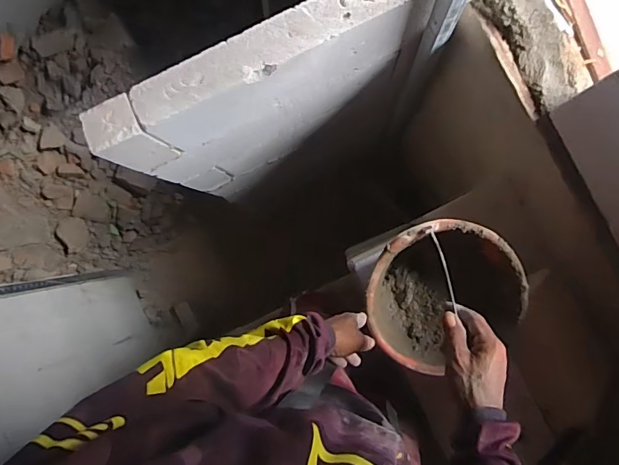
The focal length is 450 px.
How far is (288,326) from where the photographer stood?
0.584m

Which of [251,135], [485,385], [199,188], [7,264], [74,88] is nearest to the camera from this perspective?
[485,385]

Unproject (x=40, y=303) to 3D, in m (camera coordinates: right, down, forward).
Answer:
(-0.929, 0.246, 1.558)

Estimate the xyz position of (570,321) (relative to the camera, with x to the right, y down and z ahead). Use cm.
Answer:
(50.4, 17.1, 87.1)

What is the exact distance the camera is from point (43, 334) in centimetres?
151.8

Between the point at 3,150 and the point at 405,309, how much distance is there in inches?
91.15

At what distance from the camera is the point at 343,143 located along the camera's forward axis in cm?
201.1

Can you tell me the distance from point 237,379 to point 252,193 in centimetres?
181.7

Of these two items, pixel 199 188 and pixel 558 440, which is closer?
pixel 558 440

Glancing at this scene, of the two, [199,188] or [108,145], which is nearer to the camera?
[108,145]

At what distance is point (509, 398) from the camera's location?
2.964ft

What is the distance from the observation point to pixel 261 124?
1.057 m

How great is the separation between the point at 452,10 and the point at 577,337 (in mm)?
637

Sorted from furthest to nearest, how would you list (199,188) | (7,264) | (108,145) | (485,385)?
1. (7,264)
2. (199,188)
3. (108,145)
4. (485,385)

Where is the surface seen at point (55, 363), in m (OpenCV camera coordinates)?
(-0.882, 0.456, 1.570)

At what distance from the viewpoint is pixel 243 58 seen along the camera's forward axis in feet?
2.510

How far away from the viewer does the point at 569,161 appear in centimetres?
78.5

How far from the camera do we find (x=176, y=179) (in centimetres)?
117.3

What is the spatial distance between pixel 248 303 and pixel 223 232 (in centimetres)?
40.0

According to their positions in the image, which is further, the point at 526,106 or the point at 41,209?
the point at 41,209

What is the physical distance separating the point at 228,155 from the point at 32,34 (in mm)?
1909

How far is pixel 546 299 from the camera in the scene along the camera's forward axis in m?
0.902

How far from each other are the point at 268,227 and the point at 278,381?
178.8 cm
